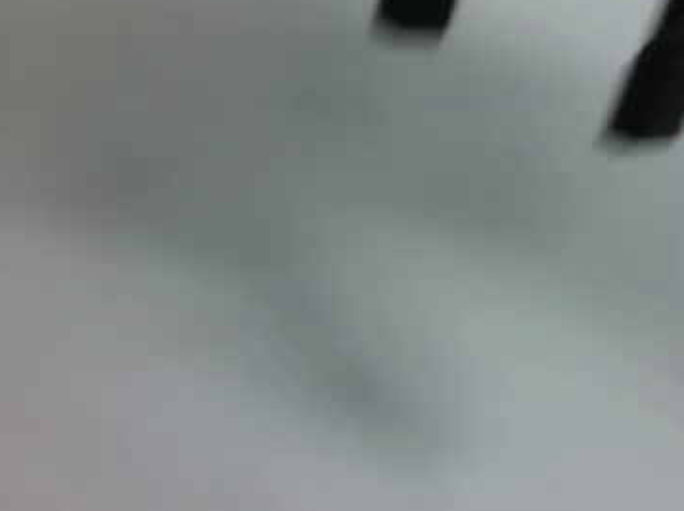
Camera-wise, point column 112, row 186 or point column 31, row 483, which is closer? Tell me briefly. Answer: That's point column 31, row 483.
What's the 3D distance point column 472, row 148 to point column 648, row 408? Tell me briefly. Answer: ~8 cm
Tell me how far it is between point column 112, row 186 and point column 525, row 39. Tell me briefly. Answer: 13 cm or so.
